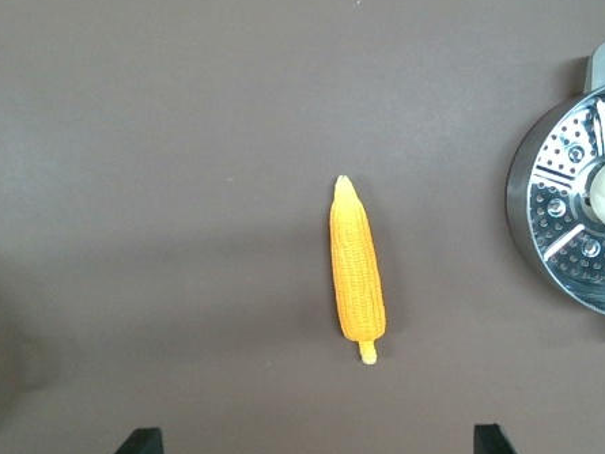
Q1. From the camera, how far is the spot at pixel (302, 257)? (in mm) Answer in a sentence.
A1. Relative to the camera, the spot at pixel (302, 257) sits at a depth of 599 millimetres.

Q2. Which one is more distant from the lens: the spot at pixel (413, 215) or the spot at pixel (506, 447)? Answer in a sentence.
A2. In terms of distance to the camera, between the spot at pixel (413, 215) and the spot at pixel (506, 447) the larger belongs to the spot at pixel (413, 215).

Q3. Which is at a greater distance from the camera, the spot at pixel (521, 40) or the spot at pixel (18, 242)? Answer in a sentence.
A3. Out of the spot at pixel (521, 40) and the spot at pixel (18, 242), the one further from the camera is the spot at pixel (18, 242).

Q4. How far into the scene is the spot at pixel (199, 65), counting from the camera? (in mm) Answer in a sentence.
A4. Measured from the camera, the spot at pixel (199, 65) is 591 millimetres away.

